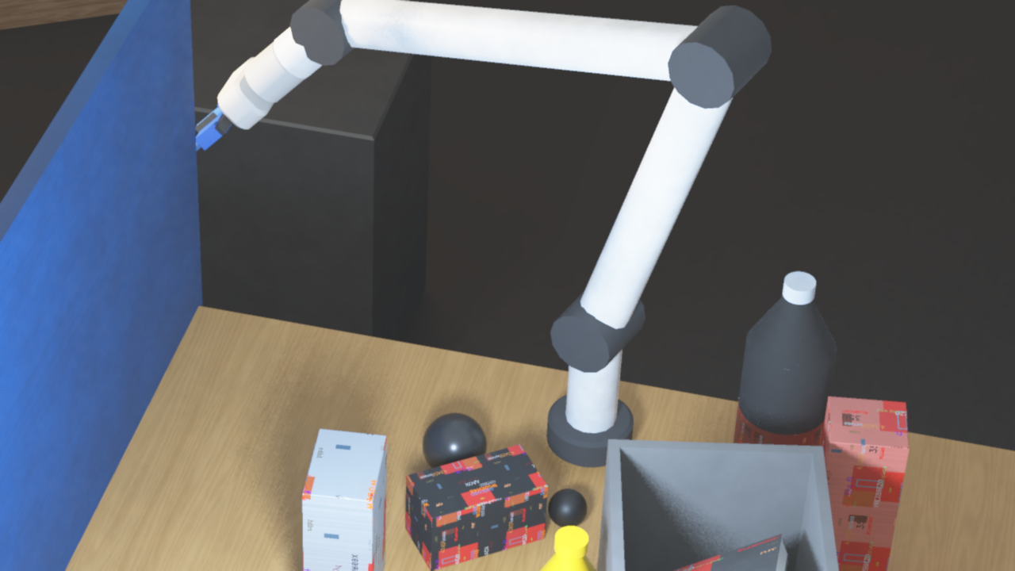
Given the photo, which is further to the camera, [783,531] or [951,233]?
[951,233]

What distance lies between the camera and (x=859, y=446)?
98.77 inches

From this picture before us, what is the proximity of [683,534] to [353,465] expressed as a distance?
12.67 inches

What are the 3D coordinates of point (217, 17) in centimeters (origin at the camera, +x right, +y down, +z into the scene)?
(-43.3, -40.0, 400.7)

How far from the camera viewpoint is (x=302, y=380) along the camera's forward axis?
287.2cm

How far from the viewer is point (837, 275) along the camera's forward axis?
4.457 m

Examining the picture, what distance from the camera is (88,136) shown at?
2.475 m

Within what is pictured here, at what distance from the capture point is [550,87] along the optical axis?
485.1 centimetres

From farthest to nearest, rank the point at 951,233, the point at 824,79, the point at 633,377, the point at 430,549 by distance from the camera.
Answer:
1. the point at 824,79
2. the point at 951,233
3. the point at 633,377
4. the point at 430,549

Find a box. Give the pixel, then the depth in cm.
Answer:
(346, 503), 248.8 cm

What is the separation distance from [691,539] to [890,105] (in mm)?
2418

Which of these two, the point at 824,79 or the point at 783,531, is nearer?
the point at 783,531

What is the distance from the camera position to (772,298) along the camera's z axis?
440.3 cm

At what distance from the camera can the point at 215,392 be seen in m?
2.851

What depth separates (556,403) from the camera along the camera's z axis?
9.207ft

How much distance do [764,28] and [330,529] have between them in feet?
2.020

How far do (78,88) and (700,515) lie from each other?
0.706 m

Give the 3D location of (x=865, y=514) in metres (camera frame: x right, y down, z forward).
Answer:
(0.342, 0.219, 2.562)
